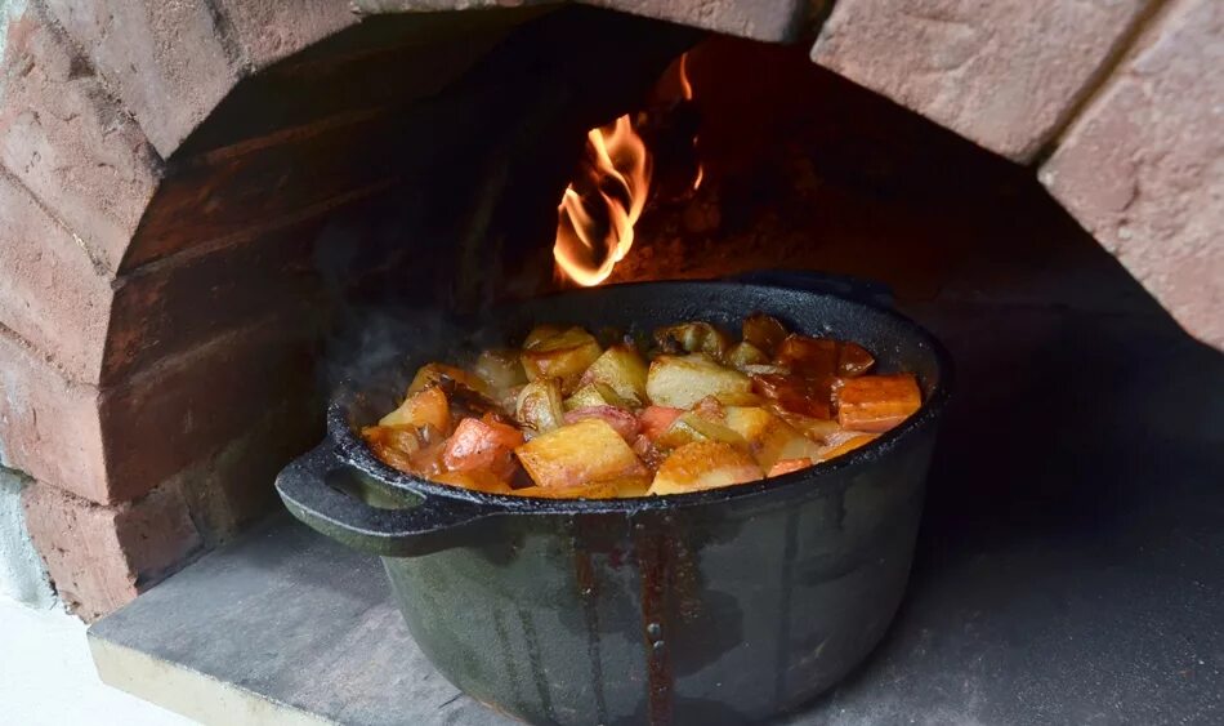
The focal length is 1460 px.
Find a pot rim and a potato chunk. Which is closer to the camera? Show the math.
Pot rim: at (668, 502), depth ≈ 56.4 cm
Potato chunk: at (579, 455), depth ≈ 63.4 cm
Compare the depths: 56.4 < 63.4
Closer to the camera: pot rim
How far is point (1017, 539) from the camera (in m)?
0.764
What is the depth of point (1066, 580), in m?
0.725
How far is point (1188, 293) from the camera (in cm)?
51.1
